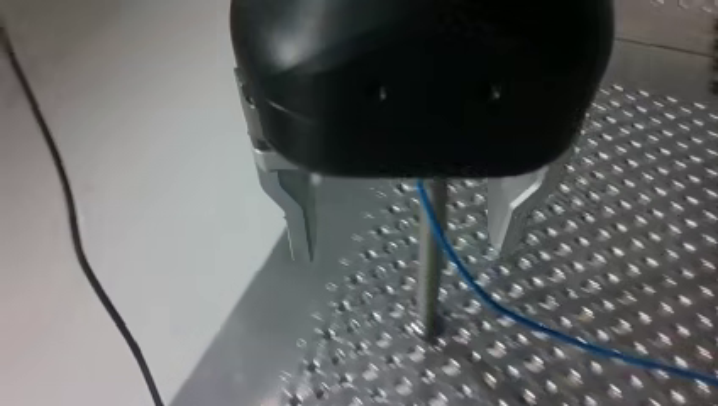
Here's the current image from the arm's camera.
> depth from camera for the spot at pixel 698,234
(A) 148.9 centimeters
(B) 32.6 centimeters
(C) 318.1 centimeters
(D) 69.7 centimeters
B
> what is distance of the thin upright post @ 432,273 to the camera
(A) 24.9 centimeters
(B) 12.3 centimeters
A
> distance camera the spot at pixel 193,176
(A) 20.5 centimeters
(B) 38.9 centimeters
B
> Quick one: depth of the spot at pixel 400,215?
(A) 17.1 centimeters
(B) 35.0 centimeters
B
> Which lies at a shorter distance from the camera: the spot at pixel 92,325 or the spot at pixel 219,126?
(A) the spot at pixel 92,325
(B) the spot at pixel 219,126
A
